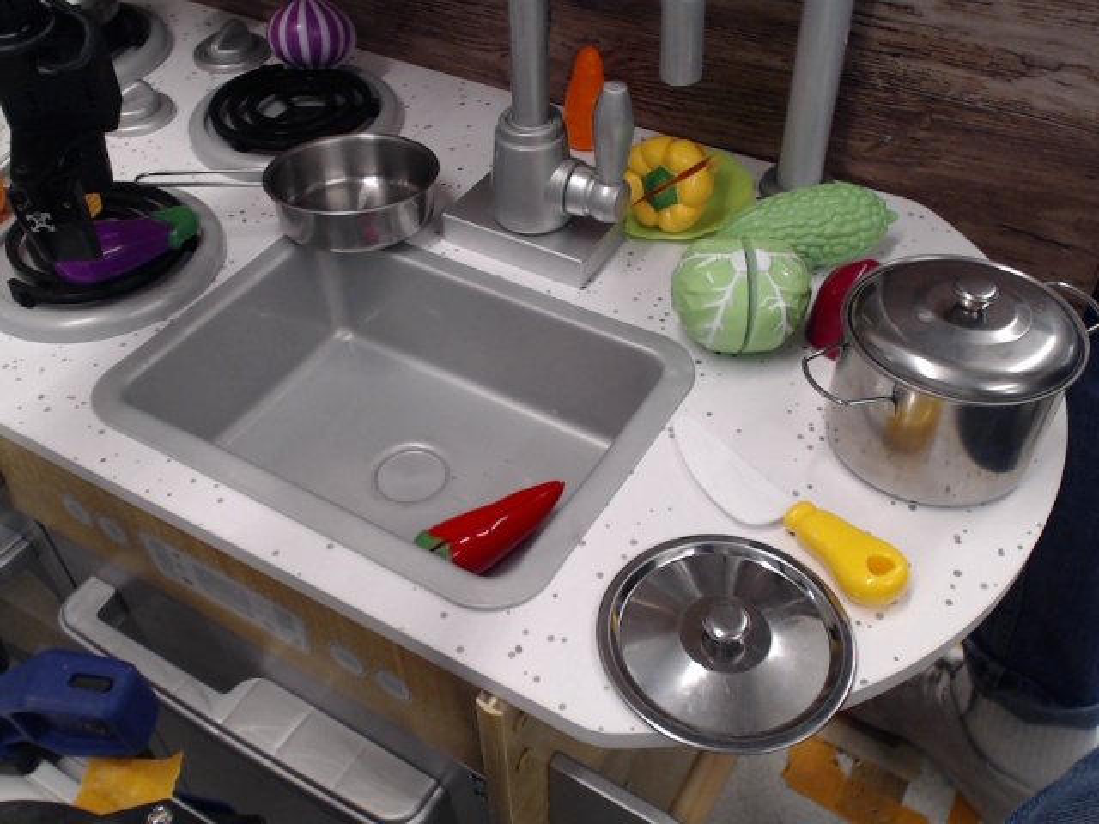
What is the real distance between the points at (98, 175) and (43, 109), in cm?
8.0
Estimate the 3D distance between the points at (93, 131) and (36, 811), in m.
0.32
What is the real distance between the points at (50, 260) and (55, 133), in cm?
6.2
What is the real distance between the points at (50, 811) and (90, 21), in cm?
34.0
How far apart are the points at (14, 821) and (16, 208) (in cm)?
30.5
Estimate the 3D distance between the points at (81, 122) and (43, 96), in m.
0.02
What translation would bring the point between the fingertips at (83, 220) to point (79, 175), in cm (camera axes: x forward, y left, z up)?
1.2, 0.7, 2.5
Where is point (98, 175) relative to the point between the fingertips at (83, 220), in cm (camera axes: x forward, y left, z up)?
1.4, -0.2, 2.6
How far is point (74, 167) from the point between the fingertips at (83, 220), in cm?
3.1
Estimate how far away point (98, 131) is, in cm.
47.7
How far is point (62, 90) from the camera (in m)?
0.46
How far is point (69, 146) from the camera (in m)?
0.47
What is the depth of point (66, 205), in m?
0.47
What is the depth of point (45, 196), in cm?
46.9
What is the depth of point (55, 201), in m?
0.47
